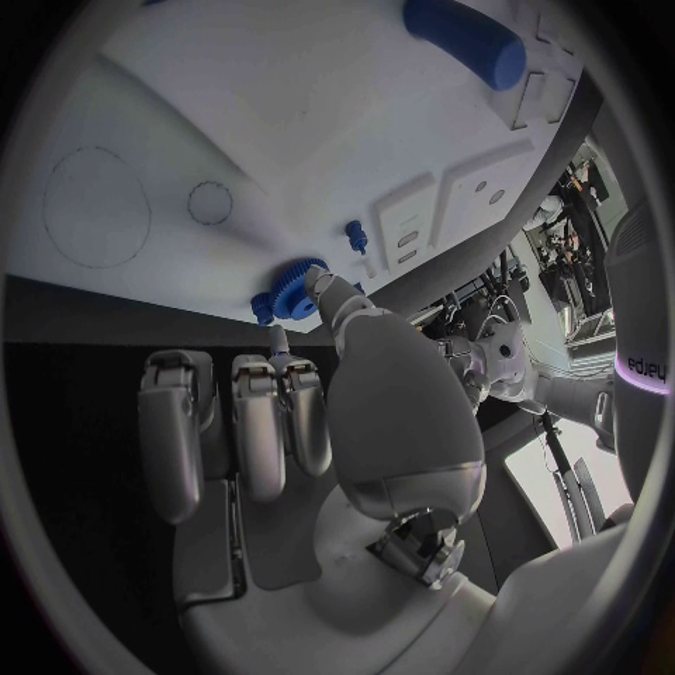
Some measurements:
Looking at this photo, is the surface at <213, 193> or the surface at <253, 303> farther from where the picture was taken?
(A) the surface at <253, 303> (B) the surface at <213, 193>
A
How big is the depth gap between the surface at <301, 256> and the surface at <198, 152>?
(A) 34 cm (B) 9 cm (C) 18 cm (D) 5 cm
B
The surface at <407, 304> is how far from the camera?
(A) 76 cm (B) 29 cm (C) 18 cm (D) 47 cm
D
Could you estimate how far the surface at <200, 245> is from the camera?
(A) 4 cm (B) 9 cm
B
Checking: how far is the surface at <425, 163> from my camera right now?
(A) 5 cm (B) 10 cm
B
